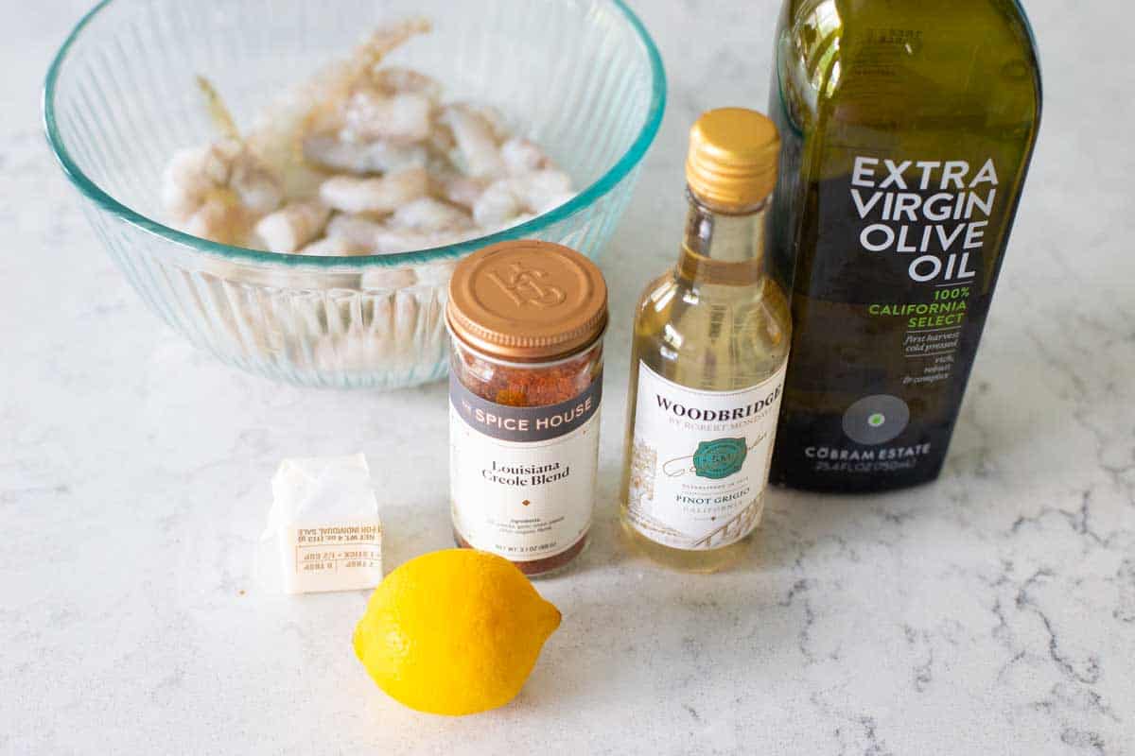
How far does the camera sit from the spice jar at [526, 402]? Reply in plain English.

It's 67.3 cm away.

Check: the small wine bottle at [707, 359] nearer than 32 cm to camera? (Y/N)

N

From the camera's point of view, is the stick of butter at [325, 524] or the pile of shrimp at [359, 164] farther away? Reply in plain English.

The pile of shrimp sits farther back.

How far away from the viewer does the copper spice jar lid at [527, 300] sit? Reply in plain English.

Its depth is about 66.3 cm.

What's the as-the-crow-flies distance from the spice jar at [526, 402] to the surface at [245, 528]? Reply in plain English.

Close to 14.9 cm.

